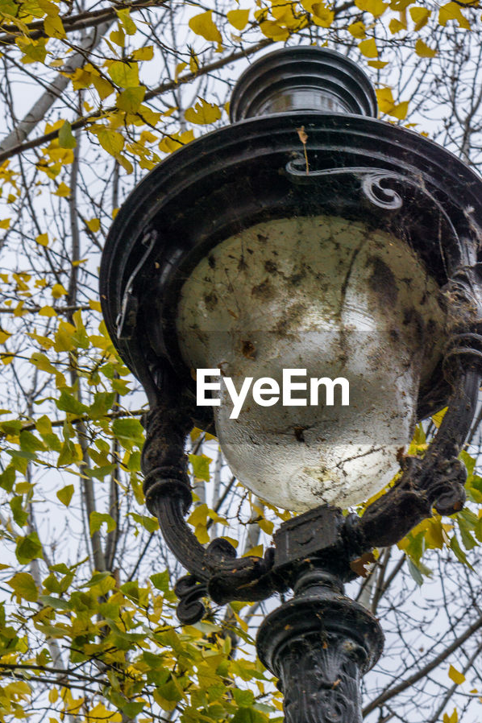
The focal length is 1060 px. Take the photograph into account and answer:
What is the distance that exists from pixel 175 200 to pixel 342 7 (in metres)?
3.59

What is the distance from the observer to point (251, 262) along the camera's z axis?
2.25 m

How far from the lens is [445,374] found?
7.00 feet

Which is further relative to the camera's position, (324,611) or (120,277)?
(120,277)

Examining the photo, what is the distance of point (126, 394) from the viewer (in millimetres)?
3788

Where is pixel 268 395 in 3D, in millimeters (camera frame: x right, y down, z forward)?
(54, 69, 2123)

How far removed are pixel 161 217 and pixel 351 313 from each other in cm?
51

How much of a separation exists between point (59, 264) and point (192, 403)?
498 cm

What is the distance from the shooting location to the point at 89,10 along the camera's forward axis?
3.83m

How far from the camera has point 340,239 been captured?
2206mm

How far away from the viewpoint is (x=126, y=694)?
3.49 meters

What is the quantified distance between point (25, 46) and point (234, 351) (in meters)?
1.39

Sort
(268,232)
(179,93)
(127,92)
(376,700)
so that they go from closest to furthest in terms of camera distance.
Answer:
(268,232), (127,92), (376,700), (179,93)

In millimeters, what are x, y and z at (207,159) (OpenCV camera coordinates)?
(-73, -442, 2320)

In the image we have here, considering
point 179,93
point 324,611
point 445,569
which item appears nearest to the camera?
point 324,611

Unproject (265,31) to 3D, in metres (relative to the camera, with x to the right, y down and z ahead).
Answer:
(0.08, -1.08, 3.48)

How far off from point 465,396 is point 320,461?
1.01ft

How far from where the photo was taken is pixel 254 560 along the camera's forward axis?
203cm

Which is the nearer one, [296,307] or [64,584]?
[296,307]

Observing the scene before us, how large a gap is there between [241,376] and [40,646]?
293cm

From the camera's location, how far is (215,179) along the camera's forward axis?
2305 mm

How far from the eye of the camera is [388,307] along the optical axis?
2.20 metres

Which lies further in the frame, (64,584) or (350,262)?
(64,584)
